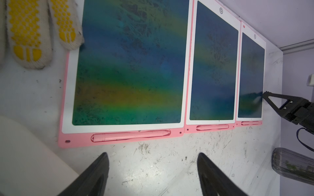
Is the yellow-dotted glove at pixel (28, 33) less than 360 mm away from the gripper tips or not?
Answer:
Yep.
